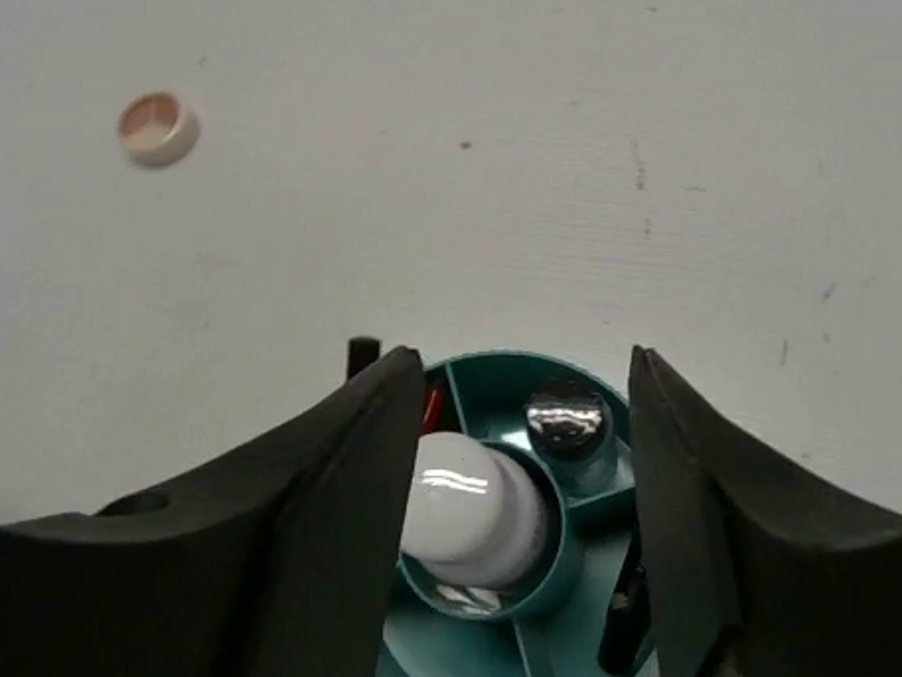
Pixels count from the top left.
Q1. If the picture were gradually cropped from its left side, which of the bottle at pixel (468, 516) or the black tube would survive longer?
A1. The black tube.

Q2. If the bottle at pixel (468, 516) got shoved away from the black tube, would it move to the right from the camera's view?
A2. No.

